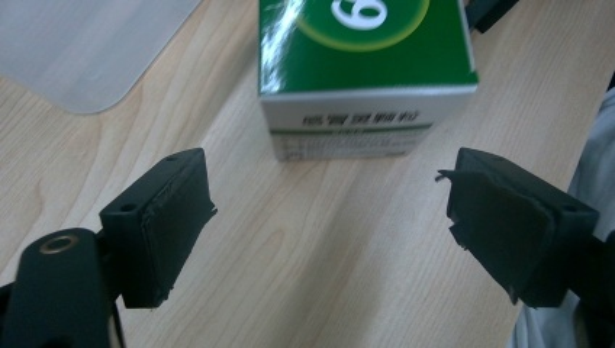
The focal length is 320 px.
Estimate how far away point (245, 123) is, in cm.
18.5
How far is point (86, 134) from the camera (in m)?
0.184
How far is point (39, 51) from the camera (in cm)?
19.8
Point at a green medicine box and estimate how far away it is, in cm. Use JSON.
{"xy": [367, 74], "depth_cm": 10.8}
